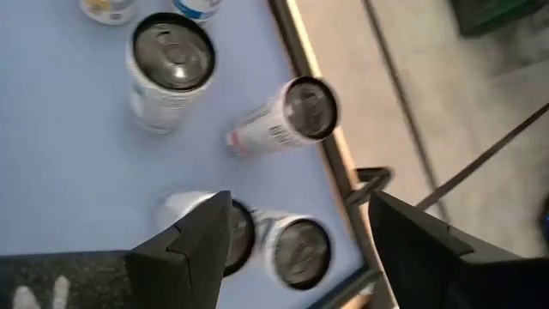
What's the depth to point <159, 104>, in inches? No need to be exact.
8 inches

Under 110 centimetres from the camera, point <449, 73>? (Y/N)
N

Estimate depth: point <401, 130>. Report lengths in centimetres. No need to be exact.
163 centimetres

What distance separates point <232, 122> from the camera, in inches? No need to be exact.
14 inches

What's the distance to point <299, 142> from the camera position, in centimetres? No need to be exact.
23 centimetres

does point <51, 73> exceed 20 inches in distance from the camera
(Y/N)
N

